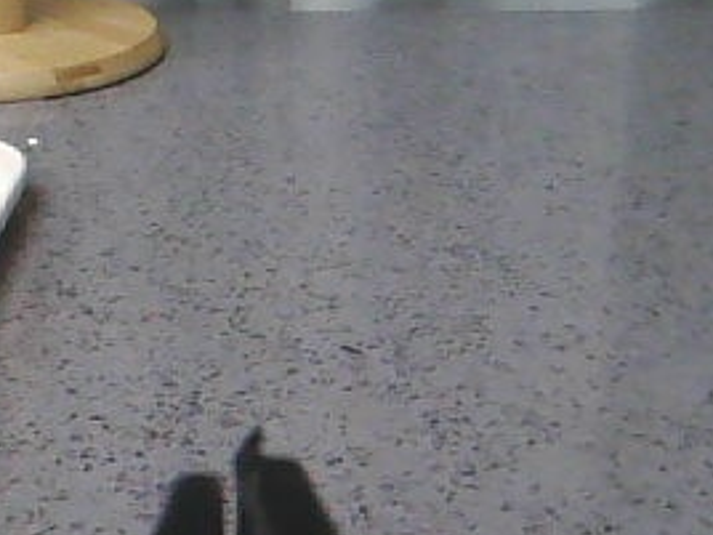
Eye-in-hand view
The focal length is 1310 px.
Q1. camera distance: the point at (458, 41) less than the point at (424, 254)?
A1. no

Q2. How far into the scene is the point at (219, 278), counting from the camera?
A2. 381 millimetres

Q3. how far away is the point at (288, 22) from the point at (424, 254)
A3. 267 millimetres

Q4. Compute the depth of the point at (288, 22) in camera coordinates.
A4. 635 millimetres

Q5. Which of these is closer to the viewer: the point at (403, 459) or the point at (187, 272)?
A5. the point at (403, 459)

